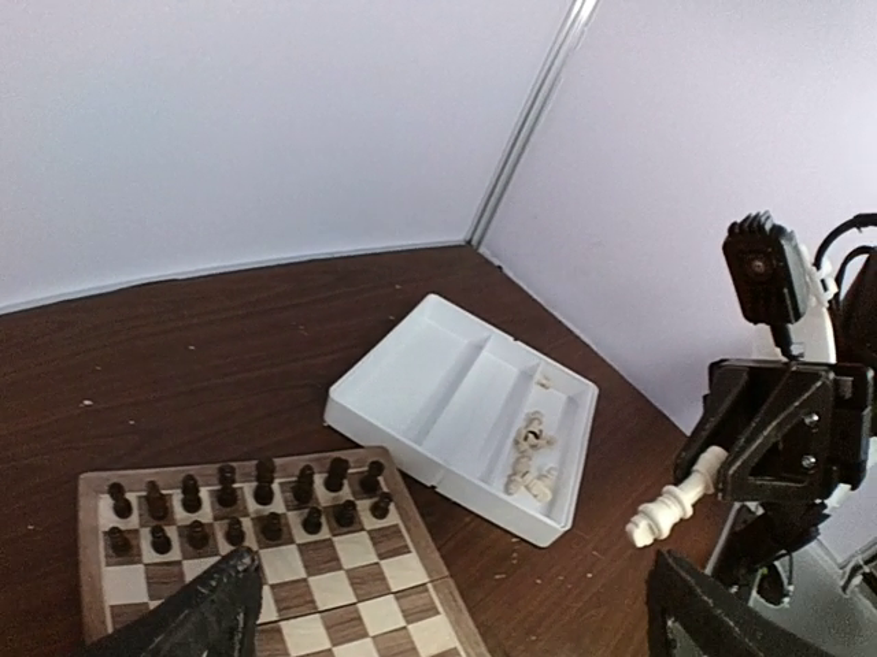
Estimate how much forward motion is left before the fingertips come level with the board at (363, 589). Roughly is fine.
Close to 6in.
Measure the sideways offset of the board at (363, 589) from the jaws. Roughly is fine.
That's 3in left.
